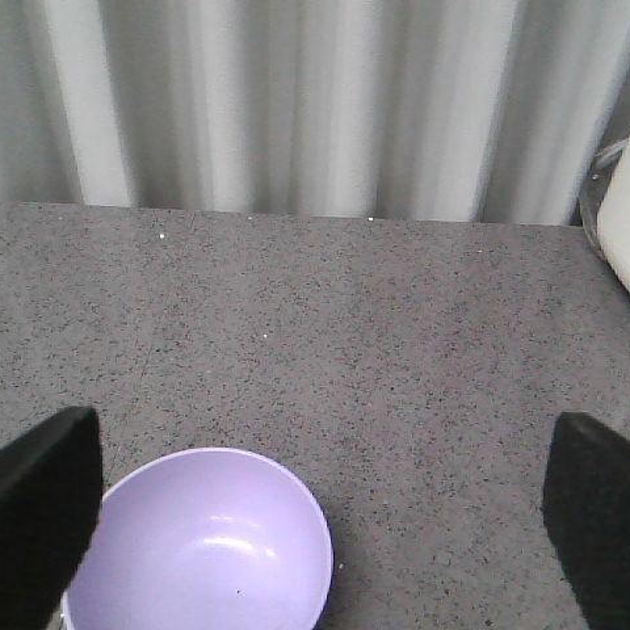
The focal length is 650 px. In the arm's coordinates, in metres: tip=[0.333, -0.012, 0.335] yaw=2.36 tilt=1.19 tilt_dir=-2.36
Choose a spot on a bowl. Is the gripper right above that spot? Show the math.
Bowl: at (206, 551)
Going straight down, the gripper lands: below the picture
Gap right in the picture ≈ -0.058 m
Gap up in the picture ≈ 0.111 m
Picture right, in the arm's axes = (cos(yaw), sin(yaw)) = (cos(2.36), sin(2.36)) = (-0.710, 0.704)
Picture up, in the arm's axes = (-sin(yaw), cos(yaw)) = (-0.704, -0.710)
Move = gap right × picture right + gap up × picture up = -0.058 × (-0.710, 0.704) + 0.111 × (-0.704, -0.710) = (-0.037, -0.120) m
Goal = tip + move = (0.333, -0.012) + (-0.037, -0.120) = (0.296, -0.132) m
Distance to move = √((-0.037)² + (-0.120)²) = 0.126 m
Lined up (within 0.02 m)? 0.126 ≥ 0.02, so no
